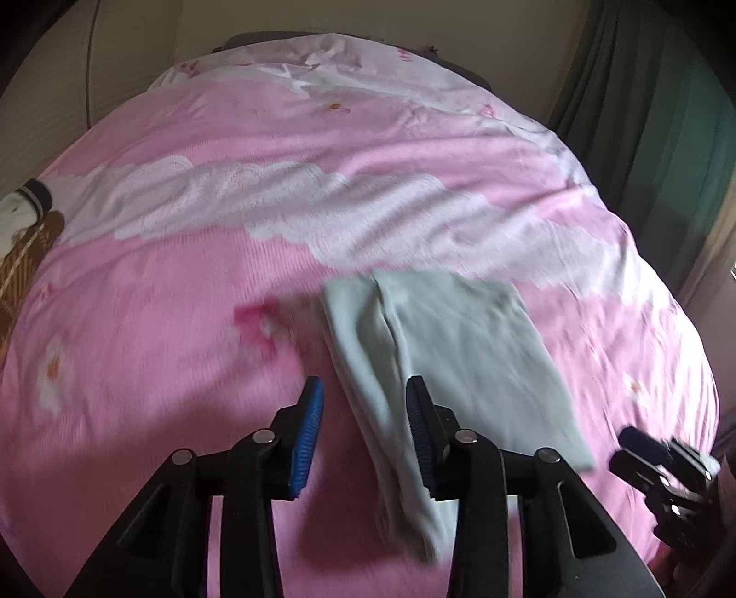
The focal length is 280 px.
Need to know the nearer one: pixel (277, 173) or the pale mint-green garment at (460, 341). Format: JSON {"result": "pale mint-green garment at (460, 341)"}
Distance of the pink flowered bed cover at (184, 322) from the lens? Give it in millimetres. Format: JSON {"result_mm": 160}
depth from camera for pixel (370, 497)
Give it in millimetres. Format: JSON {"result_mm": 127}
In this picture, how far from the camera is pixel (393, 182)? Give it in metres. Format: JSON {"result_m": 0.276}
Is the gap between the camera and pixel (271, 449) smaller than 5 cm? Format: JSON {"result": false}
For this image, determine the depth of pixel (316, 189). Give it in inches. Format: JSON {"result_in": 10.4}
